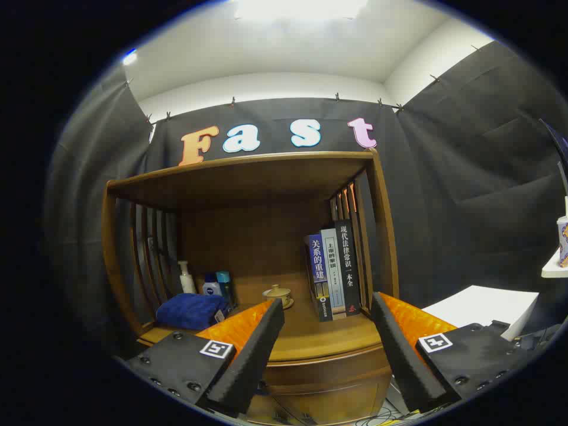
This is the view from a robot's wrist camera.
How much deeper does the spot at 335,146 sit in the image than the small lidded cup @ 277,293? (Unit: mm) 501 mm
Find the distance between the folded blue towel @ 189,310 and the camera. (Unit: mm) 390 mm
which one closer to camera, the spot at 342,338 or the white pump bottle @ 185,278? the spot at 342,338
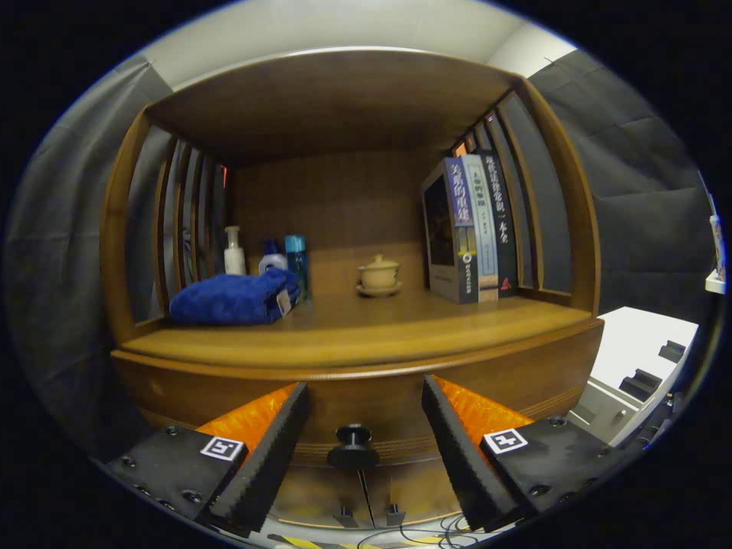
How much deeper does the folded blue towel @ 233,298 sit in the image than the spot at 232,360? (Unit: mm) 109 mm
Find the distance between the lidded tea cup @ 378,274 and the camera. (Unit: mm) 448 mm
which one closer to camera, the spot at 377,108 or the spot at 444,142? the spot at 377,108
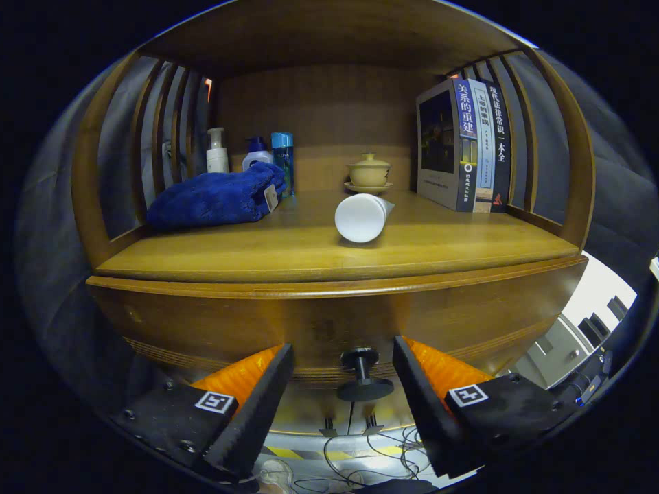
Find the distance between the white tube @ 363,217 and the camera. (Unit: mm) 155 mm
which one closer to camera, the saucer @ 368,189 or the countertop @ 279,254? the countertop
